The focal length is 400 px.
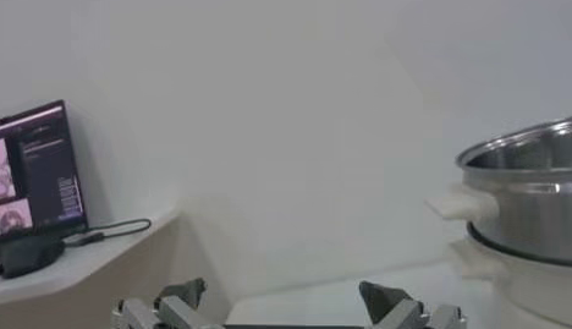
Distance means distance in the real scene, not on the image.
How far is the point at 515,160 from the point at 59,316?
90.1 cm

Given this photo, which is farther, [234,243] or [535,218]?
[234,243]

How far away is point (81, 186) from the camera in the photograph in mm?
756

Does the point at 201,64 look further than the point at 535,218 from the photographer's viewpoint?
Yes

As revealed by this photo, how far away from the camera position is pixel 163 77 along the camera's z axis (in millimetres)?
757

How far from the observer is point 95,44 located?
77.2 cm

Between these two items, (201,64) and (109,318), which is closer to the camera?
(201,64)

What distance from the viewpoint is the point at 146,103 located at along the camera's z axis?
0.765m

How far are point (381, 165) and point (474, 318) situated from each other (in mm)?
289

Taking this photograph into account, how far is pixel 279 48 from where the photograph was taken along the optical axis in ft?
2.365

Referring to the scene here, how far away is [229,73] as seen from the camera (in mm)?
737

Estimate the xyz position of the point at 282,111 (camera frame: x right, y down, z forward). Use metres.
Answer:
(-0.006, -0.093, 0.728)

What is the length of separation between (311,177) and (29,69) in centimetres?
60.7

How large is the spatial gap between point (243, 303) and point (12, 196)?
50.7cm

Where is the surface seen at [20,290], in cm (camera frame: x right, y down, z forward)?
(-31.0, 14.6, 44.3)

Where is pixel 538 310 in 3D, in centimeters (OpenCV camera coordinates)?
(21.4, 12.3, 34.0)

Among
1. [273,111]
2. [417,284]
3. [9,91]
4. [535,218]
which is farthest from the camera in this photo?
[9,91]

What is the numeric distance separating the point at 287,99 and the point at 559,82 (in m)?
0.430

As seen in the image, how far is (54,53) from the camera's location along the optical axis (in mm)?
786

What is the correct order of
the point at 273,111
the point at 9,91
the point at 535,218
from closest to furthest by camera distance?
the point at 535,218
the point at 273,111
the point at 9,91

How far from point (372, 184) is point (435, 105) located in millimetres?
167

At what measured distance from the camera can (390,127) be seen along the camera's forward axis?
0.702m

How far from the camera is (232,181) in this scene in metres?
0.752
